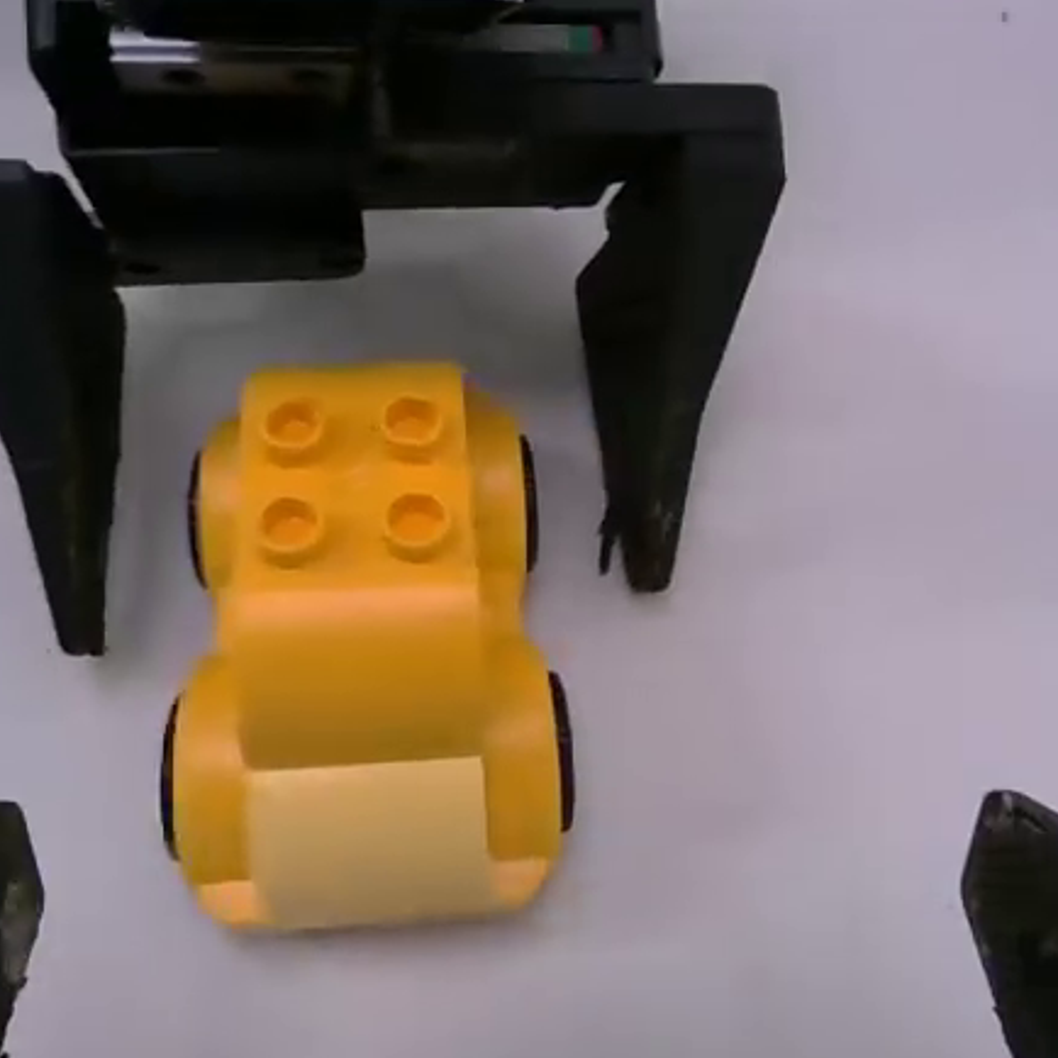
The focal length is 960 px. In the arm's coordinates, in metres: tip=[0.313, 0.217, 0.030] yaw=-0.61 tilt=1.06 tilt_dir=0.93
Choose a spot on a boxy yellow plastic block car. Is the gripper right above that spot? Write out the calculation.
Boxy yellow plastic block car: pixel (366, 771)
Spot straight below the gripper: (479, 967)
Error right in the image ≈ -0.017 m
Error up in the image ≈ 0.019 m
Image right, in the arm's axes = (cos(yaw), sin(yaw)) = (cos(-0.61), sin(-0.61)) = (0.820, -0.573)
Image up, in the arm's axes = (-sin(yaw), cos(yaw)) = (0.573, 0.820)
Move = error right × image right + error up × image up = -0.017 × (0.820, -0.573) + 0.019 × (0.573, 0.820) = (-0.003, 0.025) m
Target = tip + move = (0.313, 0.217) + (-0.003, 0.025) = (0.310, 0.242) m
Length of the move = √((-0.003)² + 0.025²) = 0.025 m
Lined up (within 0.02 m)? 0.025 ≥ 0.02, so no
